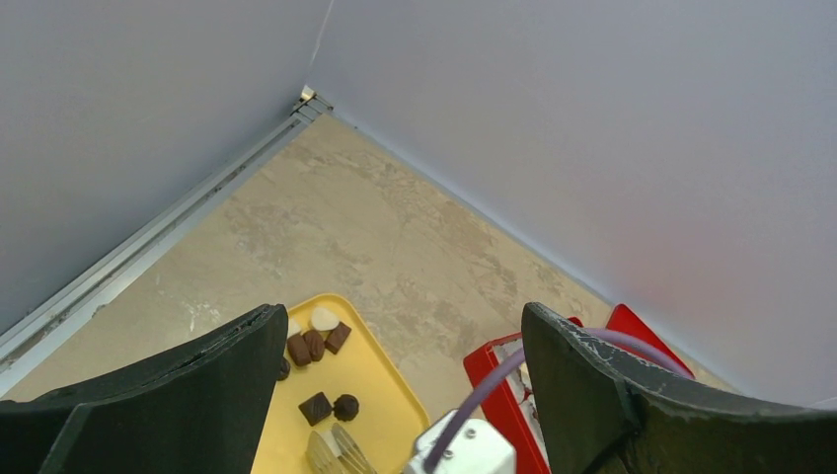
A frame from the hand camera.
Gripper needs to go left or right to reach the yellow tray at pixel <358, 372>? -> Left.
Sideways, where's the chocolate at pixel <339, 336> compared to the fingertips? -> 9.4cm to the left.
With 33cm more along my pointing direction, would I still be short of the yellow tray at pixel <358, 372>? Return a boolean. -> False
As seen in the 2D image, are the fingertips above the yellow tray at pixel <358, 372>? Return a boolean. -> True.
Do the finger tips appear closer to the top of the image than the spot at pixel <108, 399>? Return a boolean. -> True.
